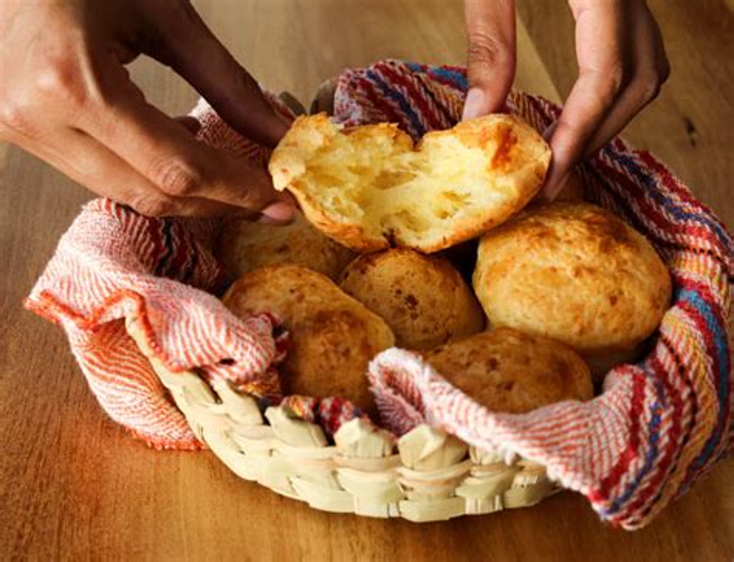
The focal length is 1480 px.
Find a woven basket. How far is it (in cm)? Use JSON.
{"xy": [352, 455], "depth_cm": 50.2}
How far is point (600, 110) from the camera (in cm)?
57.5
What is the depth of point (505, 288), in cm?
56.6
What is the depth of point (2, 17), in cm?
52.0
